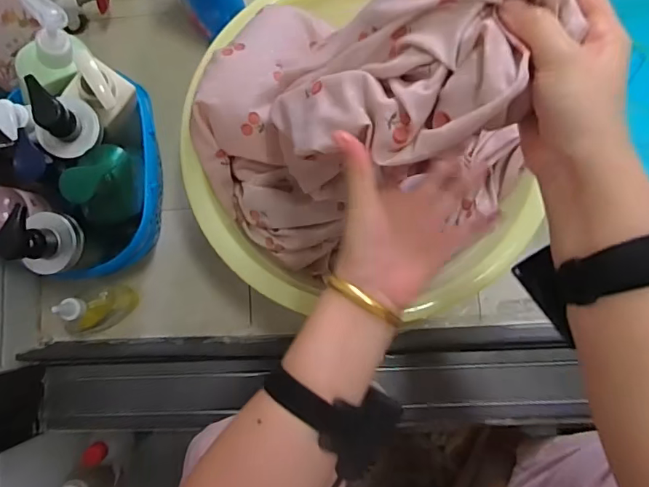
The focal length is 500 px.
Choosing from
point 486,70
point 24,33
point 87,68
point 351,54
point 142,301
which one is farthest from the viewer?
point 142,301

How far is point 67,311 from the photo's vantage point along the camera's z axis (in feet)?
1.739

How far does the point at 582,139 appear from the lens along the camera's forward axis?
308 millimetres

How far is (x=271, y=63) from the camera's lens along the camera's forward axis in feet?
1.650

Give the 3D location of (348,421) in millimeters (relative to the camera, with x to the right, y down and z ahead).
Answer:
(16, 124, 352)

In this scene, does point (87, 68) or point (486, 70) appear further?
point (87, 68)

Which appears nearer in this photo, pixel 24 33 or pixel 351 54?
pixel 351 54

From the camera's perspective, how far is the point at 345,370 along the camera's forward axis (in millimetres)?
356

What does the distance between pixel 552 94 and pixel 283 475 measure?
0.295 meters

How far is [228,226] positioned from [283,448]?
26.9 cm

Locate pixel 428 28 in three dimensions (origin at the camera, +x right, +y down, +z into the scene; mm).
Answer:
(69, -145, 345)

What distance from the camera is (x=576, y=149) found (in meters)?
0.310

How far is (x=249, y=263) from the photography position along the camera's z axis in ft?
1.749

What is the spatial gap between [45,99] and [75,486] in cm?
53.1

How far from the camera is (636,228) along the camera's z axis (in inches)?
11.78

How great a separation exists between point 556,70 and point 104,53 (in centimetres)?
62.9

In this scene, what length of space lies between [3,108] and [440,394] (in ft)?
1.984

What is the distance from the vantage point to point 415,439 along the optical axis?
844 millimetres

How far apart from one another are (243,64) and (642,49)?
0.569 meters

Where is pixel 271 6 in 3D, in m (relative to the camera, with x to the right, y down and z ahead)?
(-0.059, -0.260, 0.542)

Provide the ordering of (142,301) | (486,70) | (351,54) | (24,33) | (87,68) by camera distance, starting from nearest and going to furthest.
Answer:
1. (486,70)
2. (351,54)
3. (87,68)
4. (24,33)
5. (142,301)

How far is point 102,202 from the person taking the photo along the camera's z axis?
0.489 meters

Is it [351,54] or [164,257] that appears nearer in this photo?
[351,54]
